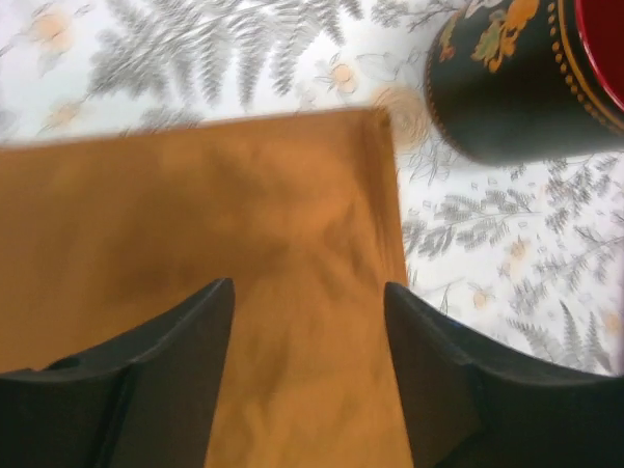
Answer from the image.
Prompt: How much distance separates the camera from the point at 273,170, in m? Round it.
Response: about 0.23 metres

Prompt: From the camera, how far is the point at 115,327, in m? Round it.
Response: about 0.22 metres

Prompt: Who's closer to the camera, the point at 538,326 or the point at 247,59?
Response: the point at 247,59

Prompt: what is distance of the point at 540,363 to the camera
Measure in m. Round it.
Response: about 0.08 metres

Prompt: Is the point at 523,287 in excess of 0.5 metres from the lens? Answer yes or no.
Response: no

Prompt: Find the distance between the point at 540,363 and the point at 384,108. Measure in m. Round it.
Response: about 0.19 metres

